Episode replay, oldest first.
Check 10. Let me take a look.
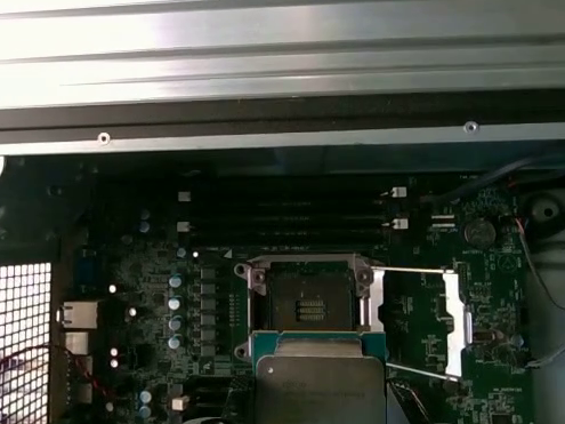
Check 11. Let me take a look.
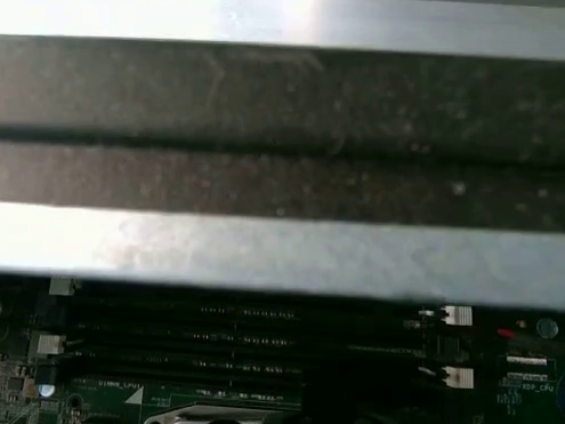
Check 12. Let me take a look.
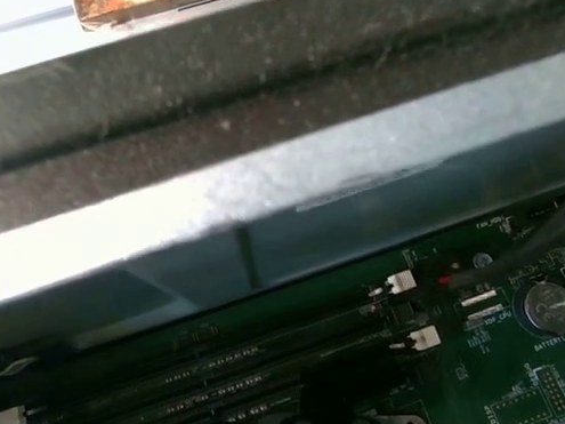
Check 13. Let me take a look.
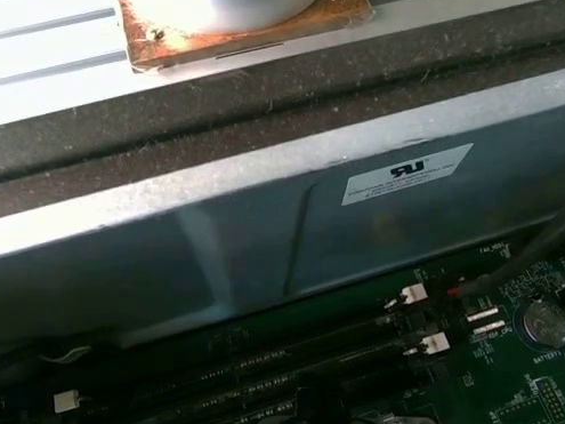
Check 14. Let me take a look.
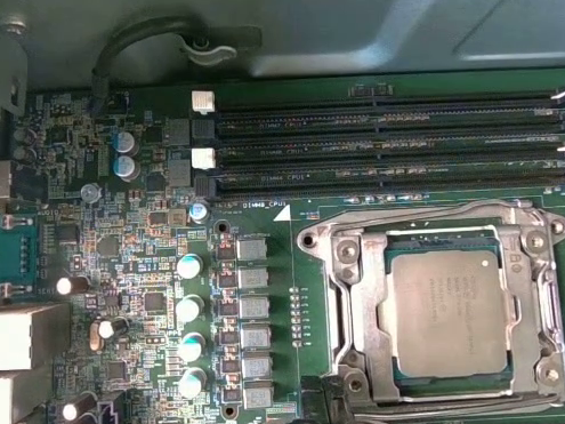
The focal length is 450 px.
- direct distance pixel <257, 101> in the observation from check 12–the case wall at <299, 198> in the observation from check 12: 1 cm.
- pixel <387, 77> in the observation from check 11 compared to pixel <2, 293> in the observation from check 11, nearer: Pixel <387, 77> in the observation from check 11.
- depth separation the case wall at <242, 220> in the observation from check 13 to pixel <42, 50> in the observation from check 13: 17 cm.
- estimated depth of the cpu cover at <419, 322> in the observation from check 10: 31 cm.
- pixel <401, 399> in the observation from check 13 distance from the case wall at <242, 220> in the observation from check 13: 13 cm.
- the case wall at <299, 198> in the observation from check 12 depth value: 4 cm.
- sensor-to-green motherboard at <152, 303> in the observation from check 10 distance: 31 cm.
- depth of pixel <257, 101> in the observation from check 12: 4 cm.
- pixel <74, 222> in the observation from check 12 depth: 3 cm.
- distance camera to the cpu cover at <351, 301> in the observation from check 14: 16 cm.
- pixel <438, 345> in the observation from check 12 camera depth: 17 cm.
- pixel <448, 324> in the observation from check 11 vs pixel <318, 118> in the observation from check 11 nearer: Pixel <318, 118> in the observation from check 11.
